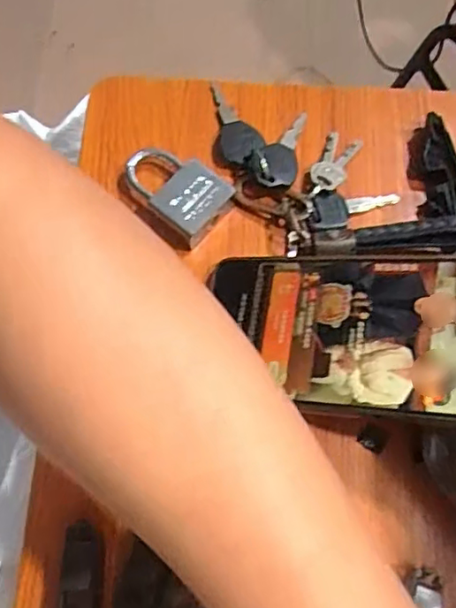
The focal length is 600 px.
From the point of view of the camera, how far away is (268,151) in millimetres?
342

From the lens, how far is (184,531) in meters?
0.158

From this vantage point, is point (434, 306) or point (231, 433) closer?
point (231, 433)

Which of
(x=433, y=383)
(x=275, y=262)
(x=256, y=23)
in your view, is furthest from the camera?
(x=256, y=23)

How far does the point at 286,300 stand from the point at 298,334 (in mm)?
20

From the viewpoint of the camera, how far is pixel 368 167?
356 mm

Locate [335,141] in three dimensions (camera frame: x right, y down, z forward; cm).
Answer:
(6.4, -9.7, 36.2)

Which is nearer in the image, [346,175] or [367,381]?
[367,381]

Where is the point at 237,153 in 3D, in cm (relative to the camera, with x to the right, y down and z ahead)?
(0.5, -8.7, 35.2)

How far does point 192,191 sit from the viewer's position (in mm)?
330

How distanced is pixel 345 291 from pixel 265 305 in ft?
0.136

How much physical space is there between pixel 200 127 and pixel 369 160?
0.105m

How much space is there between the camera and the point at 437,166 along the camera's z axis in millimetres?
348

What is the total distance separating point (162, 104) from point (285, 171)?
0.291ft

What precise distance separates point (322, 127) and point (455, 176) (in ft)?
0.272

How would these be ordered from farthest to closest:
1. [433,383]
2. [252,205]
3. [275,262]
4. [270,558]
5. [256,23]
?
[256,23]
[252,205]
[275,262]
[433,383]
[270,558]

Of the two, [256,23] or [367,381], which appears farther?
[256,23]

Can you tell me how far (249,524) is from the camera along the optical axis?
155 millimetres

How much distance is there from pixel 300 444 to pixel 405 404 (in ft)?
0.358

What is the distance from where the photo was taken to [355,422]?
0.305 metres

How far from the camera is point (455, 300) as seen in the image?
0.896 feet

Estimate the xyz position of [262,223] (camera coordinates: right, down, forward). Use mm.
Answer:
(20, -46, 347)

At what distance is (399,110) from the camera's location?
37.7 cm
